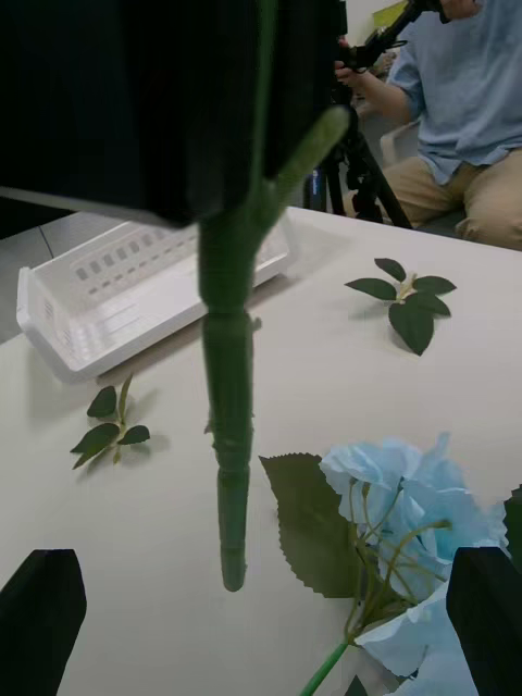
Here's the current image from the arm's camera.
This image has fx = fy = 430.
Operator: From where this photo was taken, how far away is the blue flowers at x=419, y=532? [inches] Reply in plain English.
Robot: The blue flowers at x=419, y=532 has a depth from the camera of 8.3 inches.
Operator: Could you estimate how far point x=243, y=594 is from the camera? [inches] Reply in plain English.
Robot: From the viewpoint of this photo, point x=243, y=594 is 11.2 inches away.
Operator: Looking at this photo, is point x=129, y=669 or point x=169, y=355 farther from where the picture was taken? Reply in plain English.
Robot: Of point x=129, y=669 and point x=169, y=355, the one farther from the camera is point x=169, y=355.
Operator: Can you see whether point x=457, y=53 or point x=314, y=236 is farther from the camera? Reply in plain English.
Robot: Of point x=457, y=53 and point x=314, y=236, the one sitting further away is point x=457, y=53.
